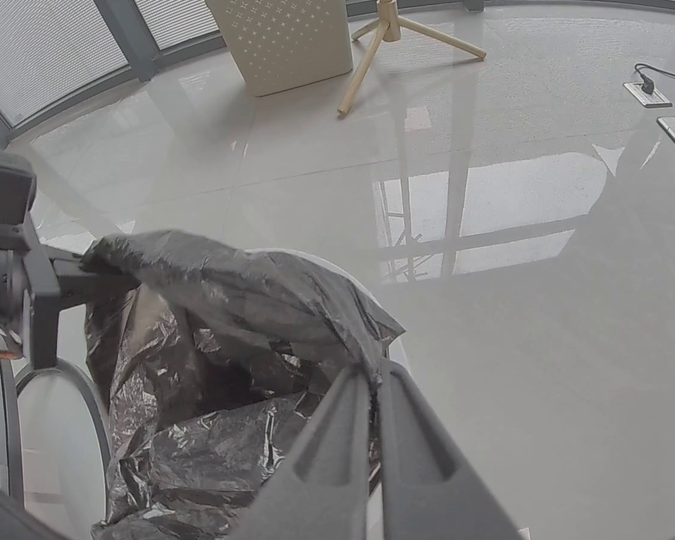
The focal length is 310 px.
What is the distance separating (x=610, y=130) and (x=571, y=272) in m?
0.41

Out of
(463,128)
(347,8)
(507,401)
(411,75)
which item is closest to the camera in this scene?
(507,401)

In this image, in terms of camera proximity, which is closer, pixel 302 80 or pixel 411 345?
pixel 411 345

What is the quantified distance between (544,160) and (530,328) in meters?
0.34

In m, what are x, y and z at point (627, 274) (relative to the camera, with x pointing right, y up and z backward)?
(0.459, -0.031, -0.380)

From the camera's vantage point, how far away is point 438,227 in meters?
0.51

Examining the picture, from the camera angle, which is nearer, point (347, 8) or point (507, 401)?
point (507, 401)

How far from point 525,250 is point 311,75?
0.73 meters

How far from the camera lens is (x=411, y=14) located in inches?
36.11

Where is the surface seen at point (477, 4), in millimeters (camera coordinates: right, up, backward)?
(531, 997, -837)

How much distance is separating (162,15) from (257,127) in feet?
3.15

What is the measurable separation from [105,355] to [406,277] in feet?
1.31

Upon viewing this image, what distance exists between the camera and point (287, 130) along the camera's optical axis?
0.71 meters

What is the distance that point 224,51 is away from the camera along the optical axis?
108.3cm

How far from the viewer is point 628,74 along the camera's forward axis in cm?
55.0

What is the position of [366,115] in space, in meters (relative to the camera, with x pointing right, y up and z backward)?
(0.066, 0.367, -0.678)

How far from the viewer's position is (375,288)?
493mm

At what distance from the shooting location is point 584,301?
0.39 metres

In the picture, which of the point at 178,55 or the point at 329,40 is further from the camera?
the point at 178,55

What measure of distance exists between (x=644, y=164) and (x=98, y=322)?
0.86 metres

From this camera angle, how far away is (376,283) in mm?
489

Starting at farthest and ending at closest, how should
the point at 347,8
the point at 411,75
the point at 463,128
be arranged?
the point at 347,8
the point at 411,75
the point at 463,128

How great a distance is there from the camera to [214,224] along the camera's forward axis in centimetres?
62.2
